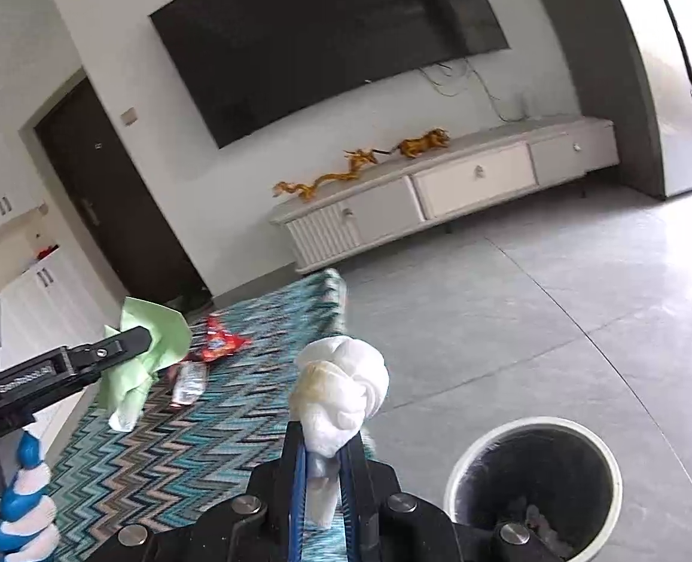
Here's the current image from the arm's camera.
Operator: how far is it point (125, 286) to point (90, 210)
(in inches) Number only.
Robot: 27.9
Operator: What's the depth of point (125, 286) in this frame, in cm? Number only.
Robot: 265.3
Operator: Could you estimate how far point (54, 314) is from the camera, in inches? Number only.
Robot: 76.9
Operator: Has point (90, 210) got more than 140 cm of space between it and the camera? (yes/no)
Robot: yes
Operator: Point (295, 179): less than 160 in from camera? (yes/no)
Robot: yes
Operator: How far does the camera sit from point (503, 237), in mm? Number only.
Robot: 1538
